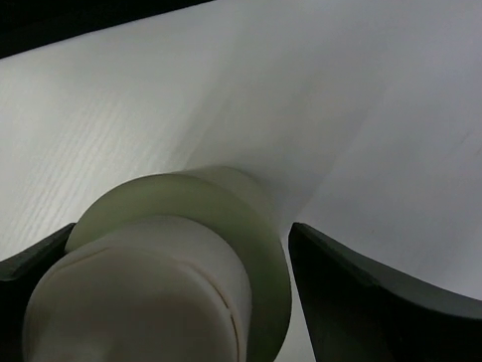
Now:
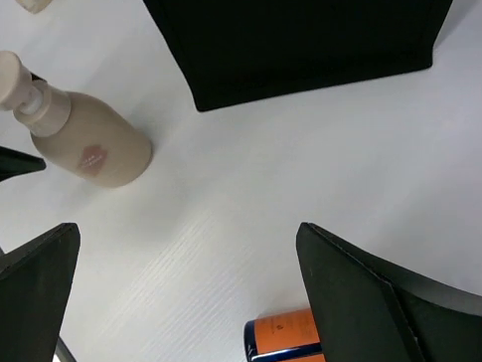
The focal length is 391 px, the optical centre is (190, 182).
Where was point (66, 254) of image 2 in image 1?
on the gripper
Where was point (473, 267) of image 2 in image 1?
hidden
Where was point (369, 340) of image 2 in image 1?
on the gripper
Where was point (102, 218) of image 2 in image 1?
out of view
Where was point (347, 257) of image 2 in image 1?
on the gripper
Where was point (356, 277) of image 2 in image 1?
on the gripper
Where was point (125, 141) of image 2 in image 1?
out of view
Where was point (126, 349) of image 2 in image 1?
out of view
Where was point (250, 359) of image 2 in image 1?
out of view
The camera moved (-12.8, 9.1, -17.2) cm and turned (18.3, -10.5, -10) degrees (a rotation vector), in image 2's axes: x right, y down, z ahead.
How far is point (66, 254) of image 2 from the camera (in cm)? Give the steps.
Same point in image 1: it moves with the camera, so can't triangulate
Estimated depth ≈ 13.7 cm
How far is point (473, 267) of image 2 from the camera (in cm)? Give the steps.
Same point in image 1: hidden, so can't triangulate
Estimated depth ≈ 32.9 cm
